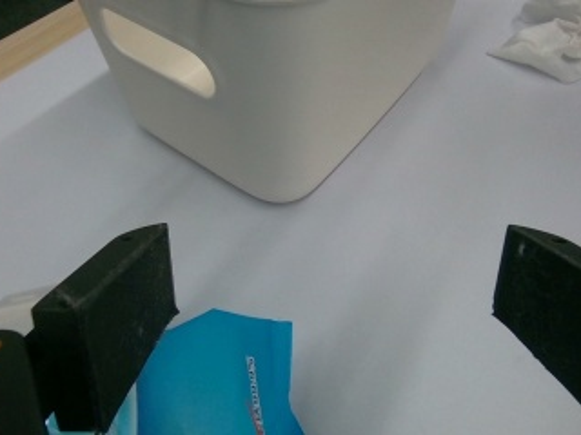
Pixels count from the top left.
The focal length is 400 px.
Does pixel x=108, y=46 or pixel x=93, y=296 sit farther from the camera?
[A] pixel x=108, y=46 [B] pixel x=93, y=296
[A]

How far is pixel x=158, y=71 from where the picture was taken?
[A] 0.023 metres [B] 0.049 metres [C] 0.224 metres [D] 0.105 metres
[C]

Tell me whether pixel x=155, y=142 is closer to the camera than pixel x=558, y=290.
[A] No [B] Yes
[A]

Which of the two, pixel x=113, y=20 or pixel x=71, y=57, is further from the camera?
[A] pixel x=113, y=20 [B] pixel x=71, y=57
[B]

